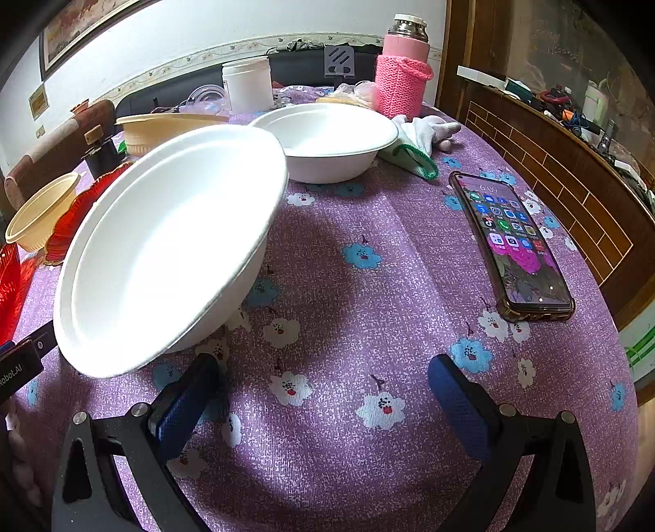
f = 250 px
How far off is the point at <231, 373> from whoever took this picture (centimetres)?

10.8

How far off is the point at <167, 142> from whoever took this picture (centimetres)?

12.6

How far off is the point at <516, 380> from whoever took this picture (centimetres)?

10.1

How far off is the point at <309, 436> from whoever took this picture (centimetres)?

9.2

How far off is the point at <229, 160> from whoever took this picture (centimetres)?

12.5

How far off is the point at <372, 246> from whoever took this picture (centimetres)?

15.7

